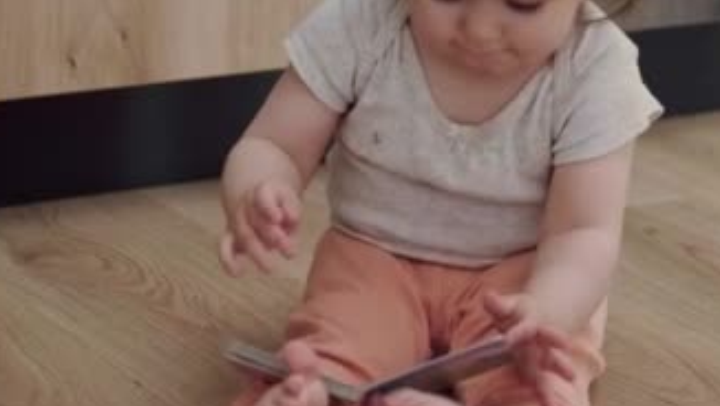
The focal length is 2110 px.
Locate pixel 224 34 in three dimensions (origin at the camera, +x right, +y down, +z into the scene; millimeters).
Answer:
(-117, -146, 1837)

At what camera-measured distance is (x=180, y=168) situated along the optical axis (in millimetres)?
1973

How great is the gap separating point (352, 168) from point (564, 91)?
0.17 metres

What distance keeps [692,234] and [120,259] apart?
0.50 metres

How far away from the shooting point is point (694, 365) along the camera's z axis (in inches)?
61.4

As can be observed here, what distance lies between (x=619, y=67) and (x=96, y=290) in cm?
49

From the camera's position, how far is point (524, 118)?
1.43 meters

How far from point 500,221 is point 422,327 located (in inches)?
3.6

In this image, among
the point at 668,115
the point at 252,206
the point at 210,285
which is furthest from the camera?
the point at 668,115

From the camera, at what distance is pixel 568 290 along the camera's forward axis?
1371mm

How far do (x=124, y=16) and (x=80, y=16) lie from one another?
1.6 inches

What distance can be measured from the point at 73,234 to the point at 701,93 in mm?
757

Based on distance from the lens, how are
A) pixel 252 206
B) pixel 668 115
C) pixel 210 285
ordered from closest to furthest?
pixel 252 206 → pixel 210 285 → pixel 668 115

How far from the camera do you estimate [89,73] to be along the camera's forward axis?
179 centimetres

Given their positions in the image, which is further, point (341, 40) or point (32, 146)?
point (32, 146)

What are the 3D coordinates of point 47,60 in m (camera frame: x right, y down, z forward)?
(-0.26, -0.12, 1.76)

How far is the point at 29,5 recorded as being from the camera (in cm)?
174

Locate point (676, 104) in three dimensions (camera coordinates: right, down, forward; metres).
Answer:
(0.34, -0.10, 2.24)

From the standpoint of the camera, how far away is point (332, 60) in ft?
4.85

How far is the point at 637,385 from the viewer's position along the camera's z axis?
153 cm

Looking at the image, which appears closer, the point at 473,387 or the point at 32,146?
the point at 473,387

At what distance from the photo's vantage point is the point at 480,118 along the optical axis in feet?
4.76

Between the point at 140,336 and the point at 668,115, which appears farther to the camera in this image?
the point at 668,115
